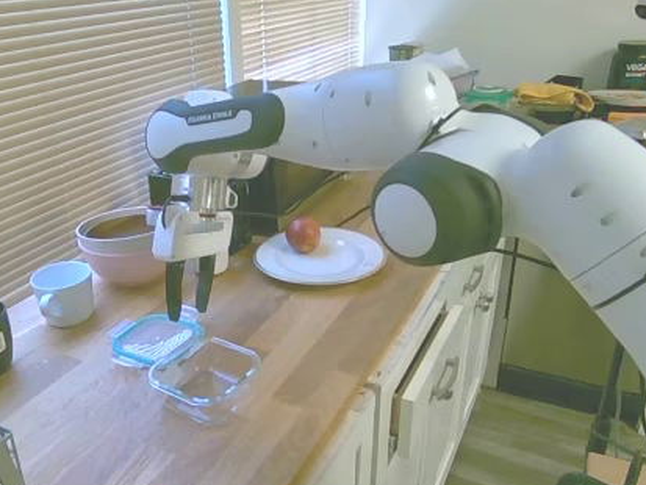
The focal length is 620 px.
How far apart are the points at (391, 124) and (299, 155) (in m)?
0.125
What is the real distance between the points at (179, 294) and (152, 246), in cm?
9.3
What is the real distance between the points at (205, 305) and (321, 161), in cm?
42.0
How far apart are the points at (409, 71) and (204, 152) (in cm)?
27.1
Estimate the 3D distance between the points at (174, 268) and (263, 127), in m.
0.322
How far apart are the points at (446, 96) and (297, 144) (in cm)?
16.5
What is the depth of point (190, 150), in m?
0.779
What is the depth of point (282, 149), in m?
0.696
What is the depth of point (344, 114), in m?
0.637
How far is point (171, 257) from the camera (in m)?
0.904
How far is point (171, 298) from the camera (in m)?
0.959
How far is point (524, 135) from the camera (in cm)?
57.6
